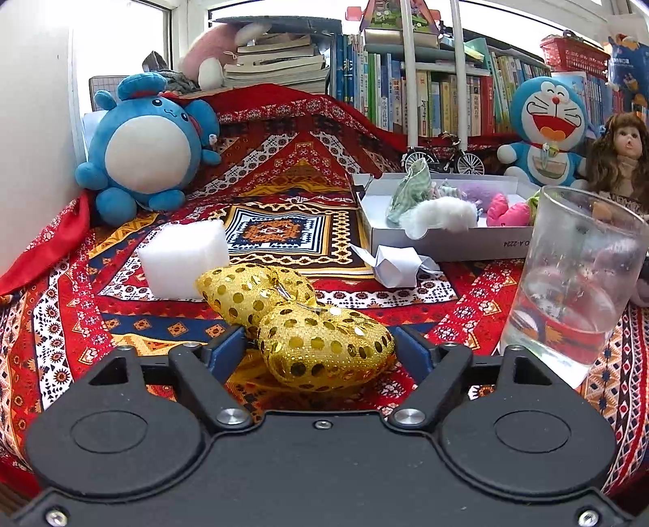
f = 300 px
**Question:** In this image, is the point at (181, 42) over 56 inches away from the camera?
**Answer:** No

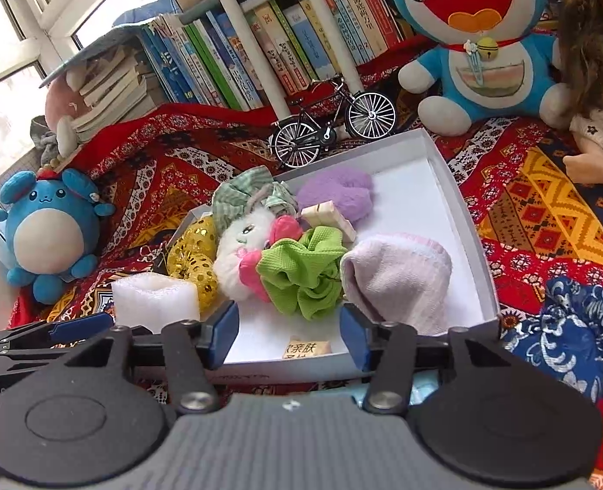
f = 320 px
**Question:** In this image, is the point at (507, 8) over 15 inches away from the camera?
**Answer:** No

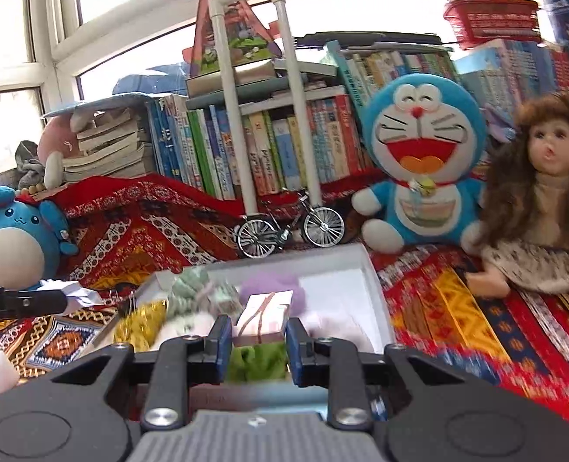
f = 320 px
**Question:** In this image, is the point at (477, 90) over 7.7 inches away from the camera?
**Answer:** Yes

